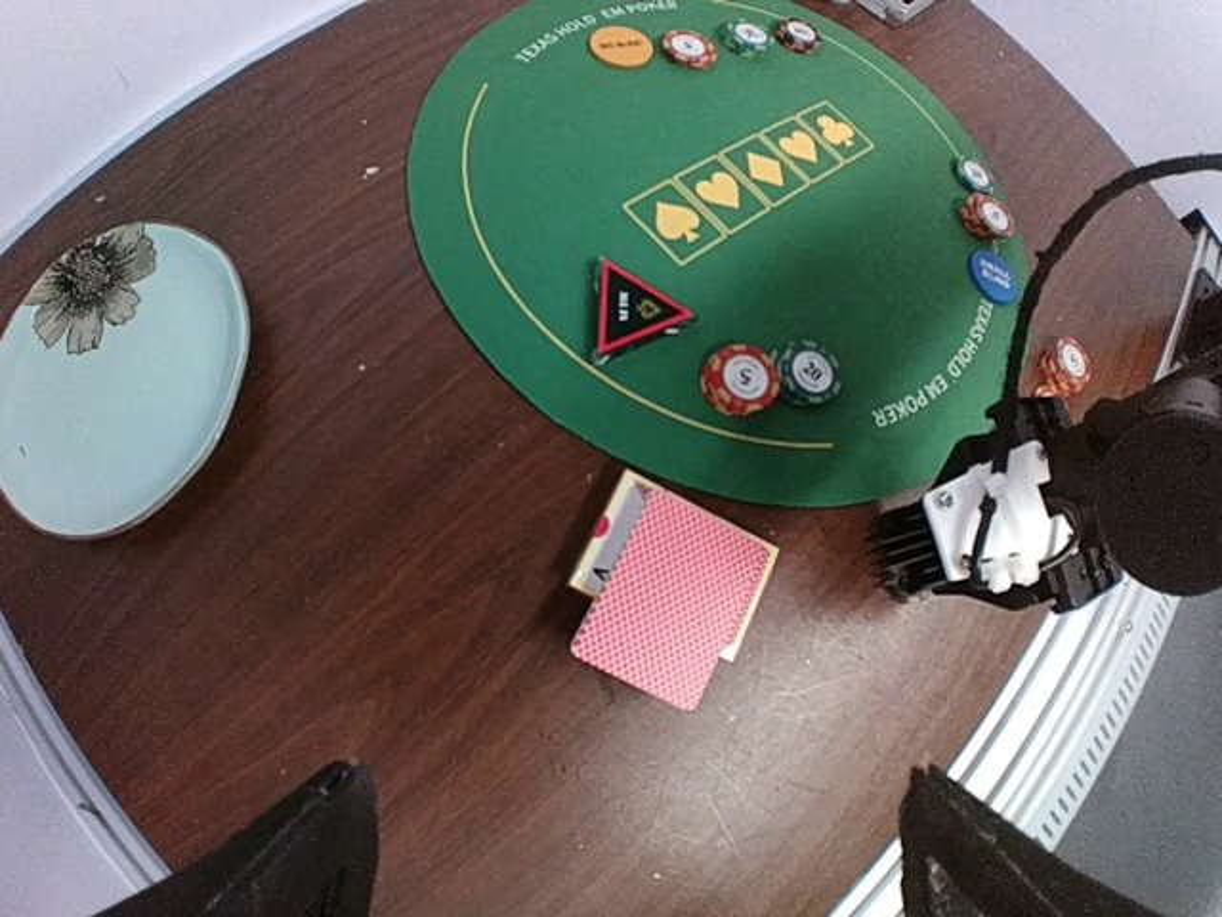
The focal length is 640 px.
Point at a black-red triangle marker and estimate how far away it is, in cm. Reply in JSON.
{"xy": [636, 306], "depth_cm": 35.6}
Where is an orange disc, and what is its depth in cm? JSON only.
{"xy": [619, 48], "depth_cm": 42.0}
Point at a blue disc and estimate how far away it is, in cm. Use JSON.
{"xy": [993, 276], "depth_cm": 43.0}
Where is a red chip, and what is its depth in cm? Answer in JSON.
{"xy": [739, 379], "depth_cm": 35.3}
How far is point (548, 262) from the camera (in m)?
0.365
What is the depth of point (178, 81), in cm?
35.1
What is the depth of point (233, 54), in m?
0.369
